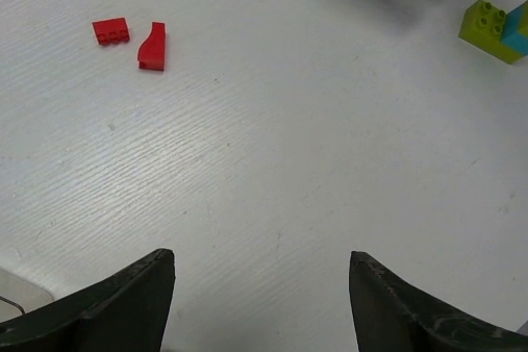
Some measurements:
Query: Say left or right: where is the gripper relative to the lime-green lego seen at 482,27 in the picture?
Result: left
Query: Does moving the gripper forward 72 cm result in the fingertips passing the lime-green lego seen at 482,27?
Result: yep
